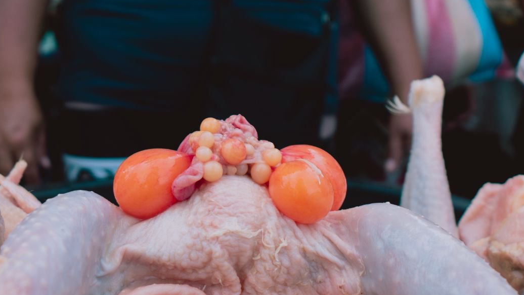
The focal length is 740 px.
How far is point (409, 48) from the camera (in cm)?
102.6
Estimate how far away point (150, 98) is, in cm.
86.1
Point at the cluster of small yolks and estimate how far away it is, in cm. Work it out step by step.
Location: (232, 155)
Edge pixels: (117, 169), (345, 177)
Span in the image = sqrt((345 - 117)^2 + (177 - 169)^2) = 228 px
Real span ≈ 14.6 cm
Depth = focal length * real span / span in the image = 740 * 14.6 / 228 = 47.4 cm
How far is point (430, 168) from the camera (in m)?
0.652
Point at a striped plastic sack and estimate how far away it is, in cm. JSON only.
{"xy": [432, 3], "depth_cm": 105.4}
